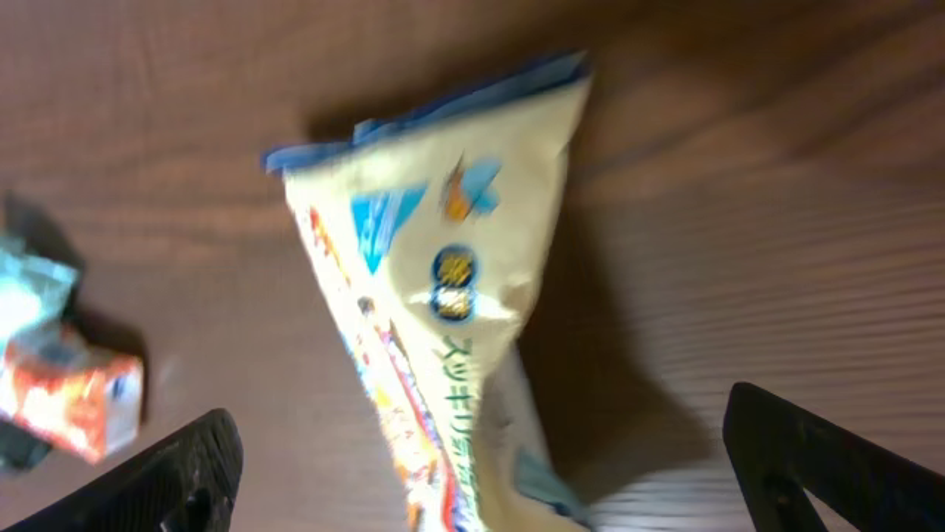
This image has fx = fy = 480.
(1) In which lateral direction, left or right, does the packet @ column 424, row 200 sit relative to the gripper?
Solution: left
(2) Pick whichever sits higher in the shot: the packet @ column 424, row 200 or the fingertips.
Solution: the packet @ column 424, row 200
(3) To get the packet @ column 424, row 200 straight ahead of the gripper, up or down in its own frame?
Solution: up
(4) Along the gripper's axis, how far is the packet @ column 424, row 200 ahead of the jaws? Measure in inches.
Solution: 2.3
